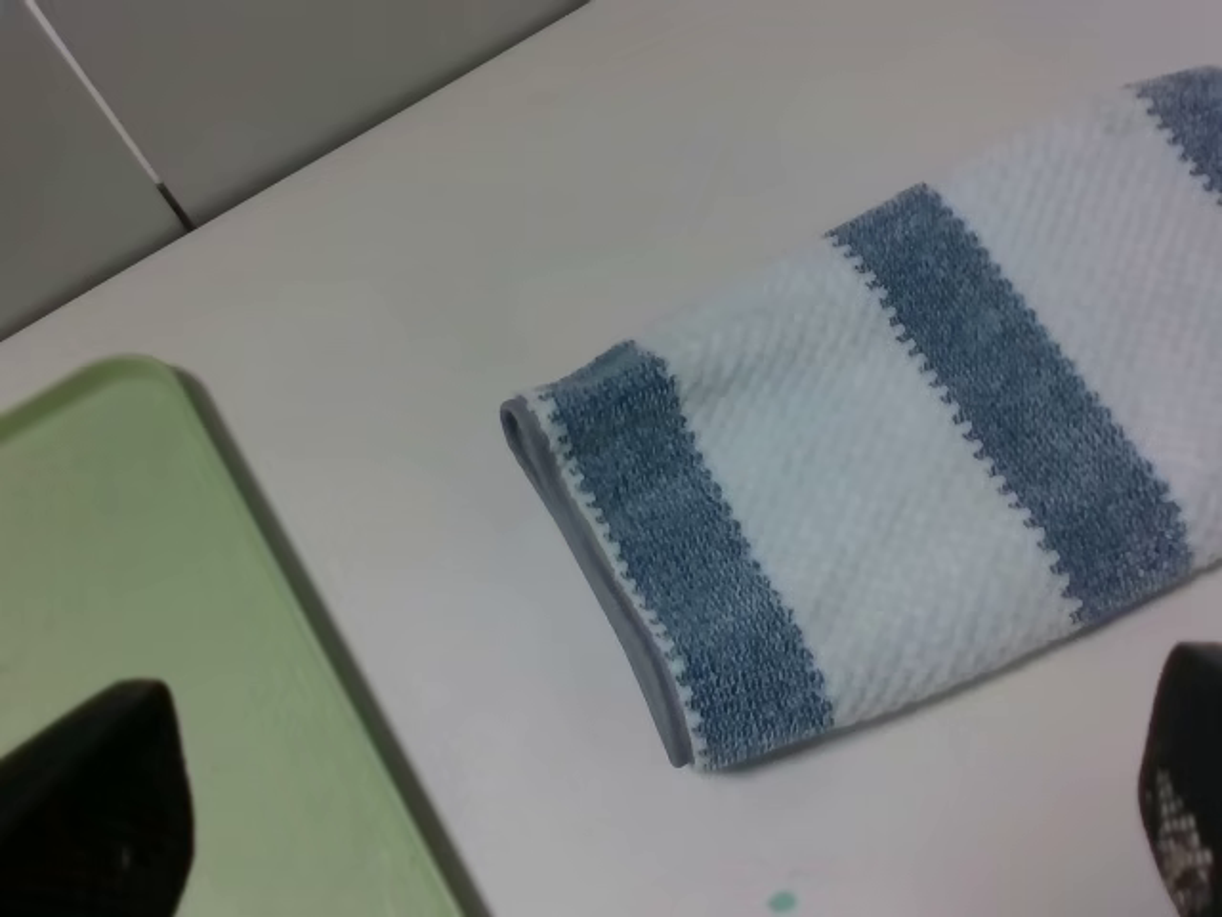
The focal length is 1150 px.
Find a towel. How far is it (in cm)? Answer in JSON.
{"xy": [919, 453], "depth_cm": 43.0}
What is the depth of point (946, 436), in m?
0.429
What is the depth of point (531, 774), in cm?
42.6
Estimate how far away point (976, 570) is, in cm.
41.1
